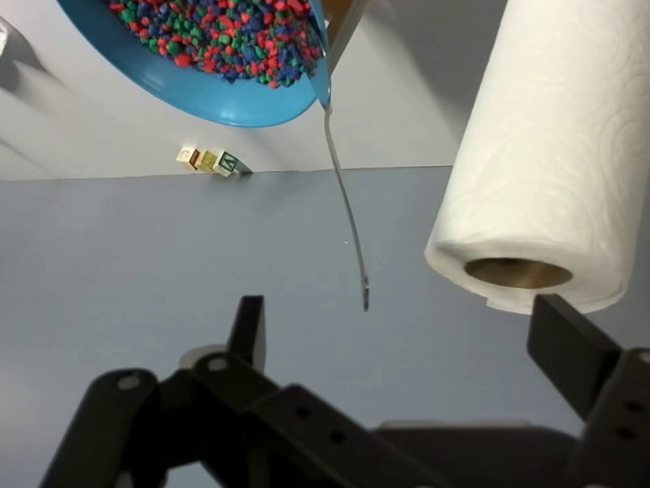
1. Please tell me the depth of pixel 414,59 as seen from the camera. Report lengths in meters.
0.532
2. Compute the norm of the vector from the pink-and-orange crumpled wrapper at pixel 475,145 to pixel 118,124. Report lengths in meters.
Not in the image.
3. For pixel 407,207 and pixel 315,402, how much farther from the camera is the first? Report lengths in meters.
0.616
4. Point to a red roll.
Can't see any red roll.
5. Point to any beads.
225,40
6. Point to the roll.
557,149
